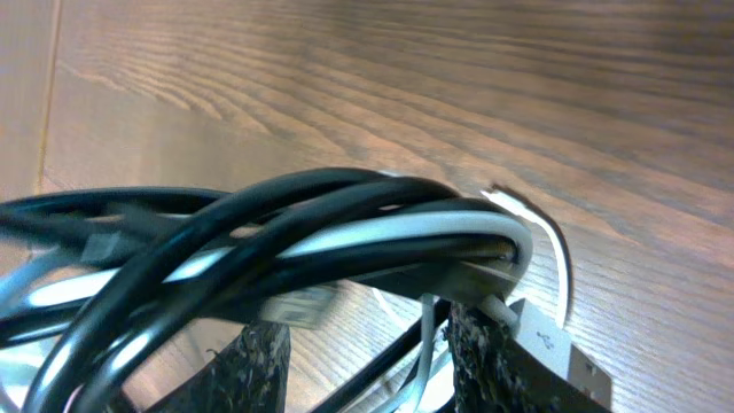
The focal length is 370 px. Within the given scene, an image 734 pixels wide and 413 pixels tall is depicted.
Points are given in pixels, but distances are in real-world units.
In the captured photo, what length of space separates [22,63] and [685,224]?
0.884m

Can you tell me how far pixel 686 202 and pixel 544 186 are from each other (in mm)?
60

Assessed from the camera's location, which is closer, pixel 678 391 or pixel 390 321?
pixel 678 391

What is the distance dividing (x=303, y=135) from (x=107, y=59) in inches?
16.13

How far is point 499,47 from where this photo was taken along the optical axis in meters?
0.216

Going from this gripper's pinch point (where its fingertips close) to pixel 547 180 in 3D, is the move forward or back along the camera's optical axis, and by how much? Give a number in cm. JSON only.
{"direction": "forward", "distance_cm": 10.7}

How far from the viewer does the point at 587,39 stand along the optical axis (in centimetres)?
19.0

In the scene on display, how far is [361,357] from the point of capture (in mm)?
272

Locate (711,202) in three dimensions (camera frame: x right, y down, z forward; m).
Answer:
(0.155, -0.001, 0.164)

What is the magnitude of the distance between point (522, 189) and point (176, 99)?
0.381m

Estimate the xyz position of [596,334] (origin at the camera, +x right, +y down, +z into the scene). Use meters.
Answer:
(0.119, 0.066, 0.189)

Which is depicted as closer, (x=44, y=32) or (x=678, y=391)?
(x=678, y=391)

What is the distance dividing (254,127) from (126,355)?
0.283 meters

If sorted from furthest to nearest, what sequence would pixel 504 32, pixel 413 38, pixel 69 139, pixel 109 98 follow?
1. pixel 69 139
2. pixel 109 98
3. pixel 413 38
4. pixel 504 32

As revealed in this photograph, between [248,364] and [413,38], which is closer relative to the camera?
[248,364]

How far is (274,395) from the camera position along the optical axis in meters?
0.080

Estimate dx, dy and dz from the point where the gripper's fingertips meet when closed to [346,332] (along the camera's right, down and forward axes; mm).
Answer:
(-12, 61, 185)

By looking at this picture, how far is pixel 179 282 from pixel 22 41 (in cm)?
79.3

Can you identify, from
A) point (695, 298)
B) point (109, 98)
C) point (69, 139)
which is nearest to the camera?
point (695, 298)

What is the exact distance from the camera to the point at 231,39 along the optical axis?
1.183 feet

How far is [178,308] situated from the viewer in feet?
0.273

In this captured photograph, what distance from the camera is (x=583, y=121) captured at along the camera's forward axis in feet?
0.629

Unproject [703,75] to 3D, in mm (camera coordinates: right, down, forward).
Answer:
(152, -58, 165)

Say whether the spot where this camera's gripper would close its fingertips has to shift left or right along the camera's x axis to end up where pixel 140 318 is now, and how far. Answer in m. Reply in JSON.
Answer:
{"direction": "left", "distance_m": 0.049}

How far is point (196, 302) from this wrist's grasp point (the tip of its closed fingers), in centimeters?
4.1

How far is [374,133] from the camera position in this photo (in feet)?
0.870

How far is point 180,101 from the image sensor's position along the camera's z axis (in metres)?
0.412
